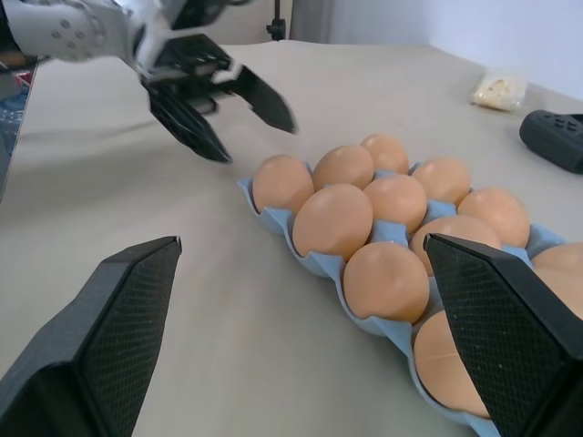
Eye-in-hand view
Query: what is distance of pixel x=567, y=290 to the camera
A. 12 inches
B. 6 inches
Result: B
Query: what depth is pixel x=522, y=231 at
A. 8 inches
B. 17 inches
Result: A
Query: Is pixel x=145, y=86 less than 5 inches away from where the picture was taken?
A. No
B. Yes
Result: A
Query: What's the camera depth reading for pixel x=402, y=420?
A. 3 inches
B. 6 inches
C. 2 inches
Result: B
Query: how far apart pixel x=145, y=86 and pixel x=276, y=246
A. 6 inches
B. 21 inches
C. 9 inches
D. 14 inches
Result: A
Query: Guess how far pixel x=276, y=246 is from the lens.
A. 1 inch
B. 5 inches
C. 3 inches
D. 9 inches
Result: D
